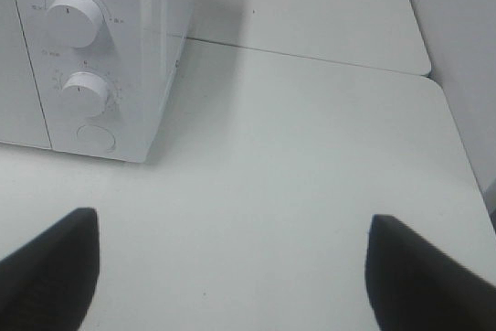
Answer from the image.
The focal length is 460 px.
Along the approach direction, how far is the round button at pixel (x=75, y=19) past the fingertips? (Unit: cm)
It's 22.2 centimeters.
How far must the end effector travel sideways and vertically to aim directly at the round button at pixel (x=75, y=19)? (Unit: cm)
Move 10.8 centimeters to the left and 2.7 centimeters up.
